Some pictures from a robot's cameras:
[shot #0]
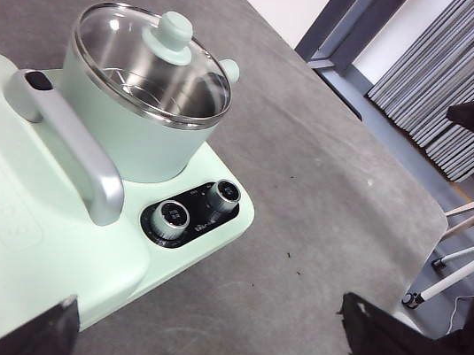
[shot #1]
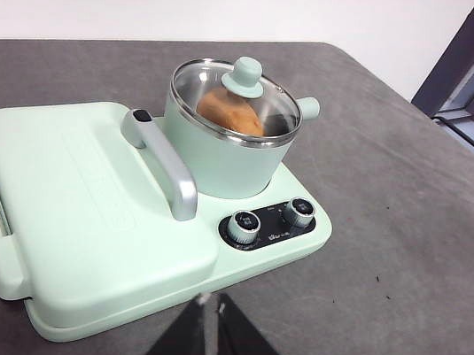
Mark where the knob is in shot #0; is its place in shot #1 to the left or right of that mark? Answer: right
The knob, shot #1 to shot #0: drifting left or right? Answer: left
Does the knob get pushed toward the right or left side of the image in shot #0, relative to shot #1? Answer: left
